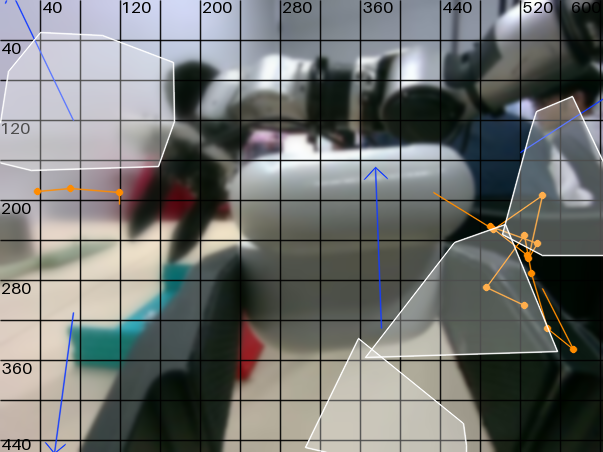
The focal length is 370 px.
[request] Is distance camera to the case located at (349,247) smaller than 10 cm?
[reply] Yes.
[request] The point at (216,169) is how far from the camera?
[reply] 38.1 cm, roughly.
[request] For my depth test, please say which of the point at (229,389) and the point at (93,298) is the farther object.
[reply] My answer is the point at (93,298).
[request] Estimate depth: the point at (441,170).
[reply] 7.5 cm from the camera.
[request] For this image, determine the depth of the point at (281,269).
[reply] Estimated at 8.5 cm.
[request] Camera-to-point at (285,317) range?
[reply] It's 8.8 cm away.
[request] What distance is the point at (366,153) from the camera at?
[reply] The depth is 7.9 cm.
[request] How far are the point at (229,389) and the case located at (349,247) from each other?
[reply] It comes to 3.8 cm.
